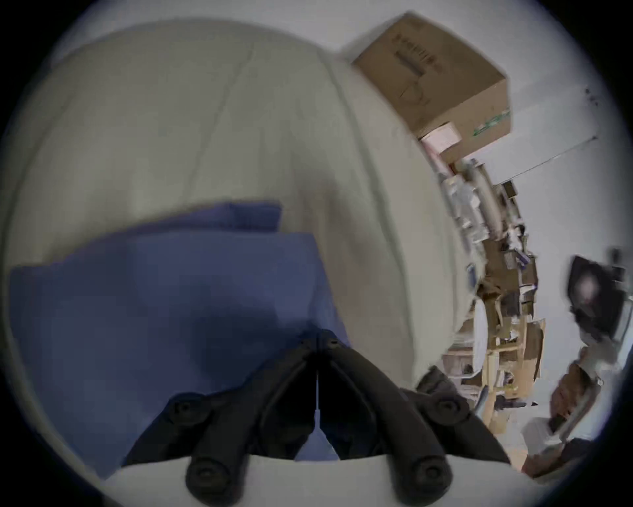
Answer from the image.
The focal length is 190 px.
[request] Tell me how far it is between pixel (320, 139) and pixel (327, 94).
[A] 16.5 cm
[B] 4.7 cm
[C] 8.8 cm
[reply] [A] 16.5 cm
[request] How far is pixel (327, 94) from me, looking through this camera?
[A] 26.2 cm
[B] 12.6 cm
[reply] [A] 26.2 cm
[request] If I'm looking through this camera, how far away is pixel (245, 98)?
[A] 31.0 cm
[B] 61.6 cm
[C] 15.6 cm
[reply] [C] 15.6 cm
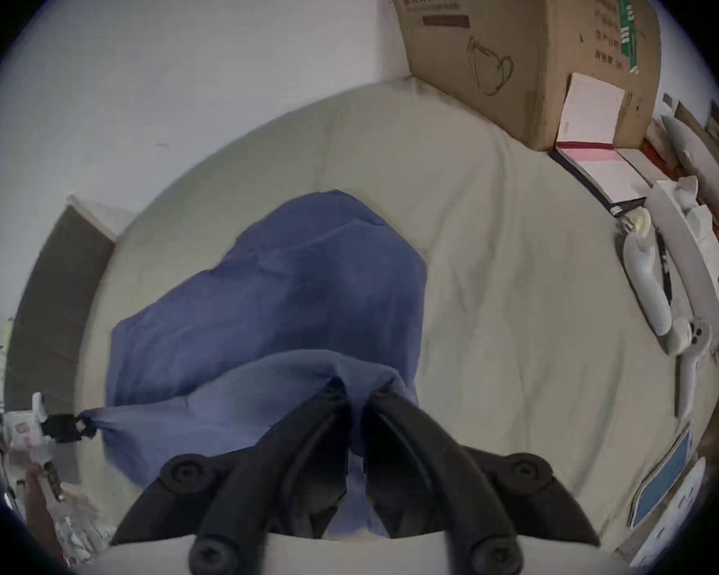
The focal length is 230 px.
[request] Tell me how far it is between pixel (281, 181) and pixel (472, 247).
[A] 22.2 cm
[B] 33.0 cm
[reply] [B] 33.0 cm
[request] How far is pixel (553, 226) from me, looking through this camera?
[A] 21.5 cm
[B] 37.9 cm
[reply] [A] 21.5 cm
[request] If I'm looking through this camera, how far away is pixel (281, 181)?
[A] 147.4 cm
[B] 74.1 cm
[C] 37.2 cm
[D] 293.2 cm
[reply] [C] 37.2 cm
